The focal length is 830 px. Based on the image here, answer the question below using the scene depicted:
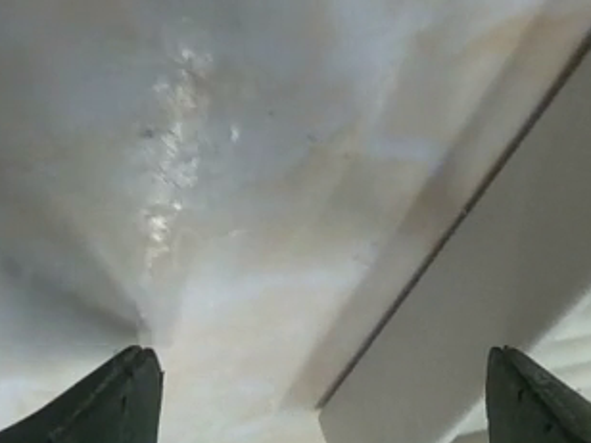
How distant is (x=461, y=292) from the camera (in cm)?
16.3

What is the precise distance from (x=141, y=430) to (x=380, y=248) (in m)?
0.057

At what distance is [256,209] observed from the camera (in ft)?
0.444

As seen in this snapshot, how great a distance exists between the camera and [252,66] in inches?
4.35

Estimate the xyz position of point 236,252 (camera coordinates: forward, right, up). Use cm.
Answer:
(14.3, -1.0, -0.5)

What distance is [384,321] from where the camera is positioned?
185 millimetres

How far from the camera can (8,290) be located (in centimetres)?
12.9

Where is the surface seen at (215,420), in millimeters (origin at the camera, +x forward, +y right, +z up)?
(195, -19, -47)

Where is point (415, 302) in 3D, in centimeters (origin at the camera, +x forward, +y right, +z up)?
(17.5, 2.5, -1.7)

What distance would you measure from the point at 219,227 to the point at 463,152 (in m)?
0.044

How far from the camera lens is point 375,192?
0.143 meters

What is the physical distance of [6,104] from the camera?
10.1cm

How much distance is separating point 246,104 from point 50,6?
0.032 meters

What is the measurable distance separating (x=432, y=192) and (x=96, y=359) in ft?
0.226

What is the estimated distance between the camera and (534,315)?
0.147 m

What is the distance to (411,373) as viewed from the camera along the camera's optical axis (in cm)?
17.7

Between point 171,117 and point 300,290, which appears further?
point 300,290

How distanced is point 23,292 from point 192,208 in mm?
30

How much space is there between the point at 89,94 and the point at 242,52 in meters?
0.020
